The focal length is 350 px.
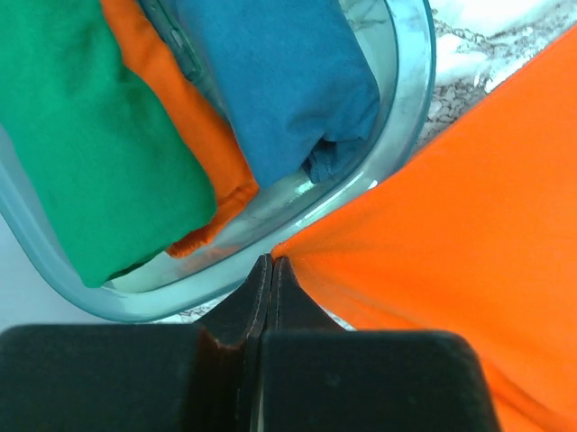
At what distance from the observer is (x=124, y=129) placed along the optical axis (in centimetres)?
16.6

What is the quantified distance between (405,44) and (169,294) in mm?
196

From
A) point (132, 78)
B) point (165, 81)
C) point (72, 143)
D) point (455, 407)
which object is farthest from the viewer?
point (165, 81)

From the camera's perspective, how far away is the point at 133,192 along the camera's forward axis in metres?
0.16

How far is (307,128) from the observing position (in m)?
0.17

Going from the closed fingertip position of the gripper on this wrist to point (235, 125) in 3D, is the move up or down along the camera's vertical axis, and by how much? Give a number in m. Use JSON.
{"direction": "up", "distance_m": 0.066}

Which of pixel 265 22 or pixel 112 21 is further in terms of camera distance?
pixel 112 21

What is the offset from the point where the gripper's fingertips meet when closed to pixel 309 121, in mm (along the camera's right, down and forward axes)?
(15, -66, 21)

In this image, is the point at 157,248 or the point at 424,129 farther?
the point at 424,129

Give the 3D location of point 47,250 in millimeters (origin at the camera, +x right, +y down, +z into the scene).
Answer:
(-144, 18, 206)

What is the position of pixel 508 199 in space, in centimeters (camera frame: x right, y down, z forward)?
(12.0, -1.2, 19.4)

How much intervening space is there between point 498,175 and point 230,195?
160mm

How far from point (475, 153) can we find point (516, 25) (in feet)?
0.25

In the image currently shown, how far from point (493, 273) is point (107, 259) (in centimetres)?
21.0

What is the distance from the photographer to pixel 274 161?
0.17 m

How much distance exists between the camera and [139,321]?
19.2 centimetres

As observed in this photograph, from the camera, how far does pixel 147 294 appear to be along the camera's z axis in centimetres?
19.6

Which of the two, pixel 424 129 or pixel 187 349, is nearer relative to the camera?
pixel 187 349

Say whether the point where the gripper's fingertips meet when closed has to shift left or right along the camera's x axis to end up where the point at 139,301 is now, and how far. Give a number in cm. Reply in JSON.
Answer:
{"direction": "left", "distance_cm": 7.8}

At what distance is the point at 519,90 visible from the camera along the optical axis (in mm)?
178

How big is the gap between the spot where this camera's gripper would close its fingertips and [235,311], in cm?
6.2

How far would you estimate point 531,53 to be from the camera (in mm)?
190

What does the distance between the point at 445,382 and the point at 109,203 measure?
0.545 feet

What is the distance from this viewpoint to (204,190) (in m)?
0.19

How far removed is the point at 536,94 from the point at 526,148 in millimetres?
27

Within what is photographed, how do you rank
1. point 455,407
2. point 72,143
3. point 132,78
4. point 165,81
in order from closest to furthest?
1. point 455,407
2. point 72,143
3. point 132,78
4. point 165,81

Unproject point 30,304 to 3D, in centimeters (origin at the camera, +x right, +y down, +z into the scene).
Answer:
(-20.5, 6.6, 27.4)
